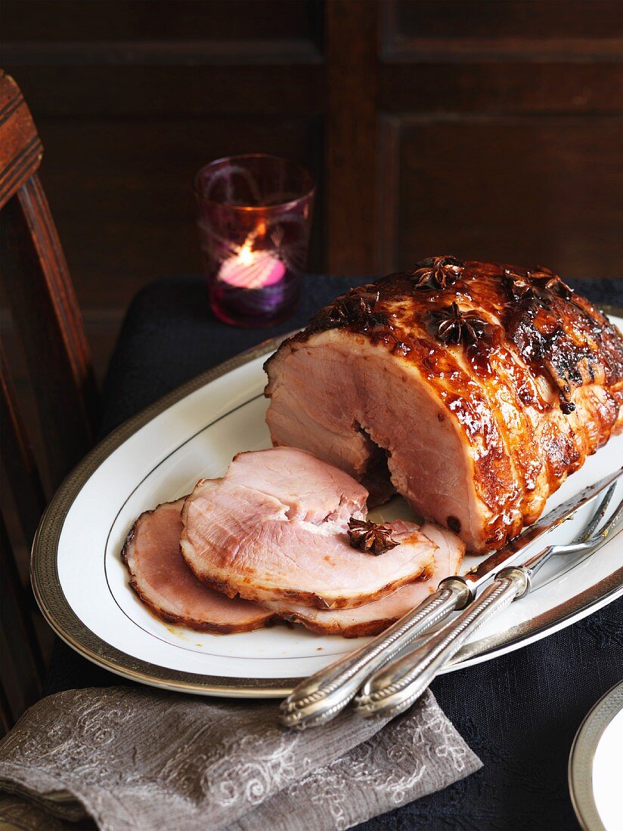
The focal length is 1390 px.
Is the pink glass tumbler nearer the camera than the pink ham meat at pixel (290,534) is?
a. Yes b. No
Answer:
b.
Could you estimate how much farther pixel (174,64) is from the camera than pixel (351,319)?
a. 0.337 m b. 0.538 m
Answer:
b.
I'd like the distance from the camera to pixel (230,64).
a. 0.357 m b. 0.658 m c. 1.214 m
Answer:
c.
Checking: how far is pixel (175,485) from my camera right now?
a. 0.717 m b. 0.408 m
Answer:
a.
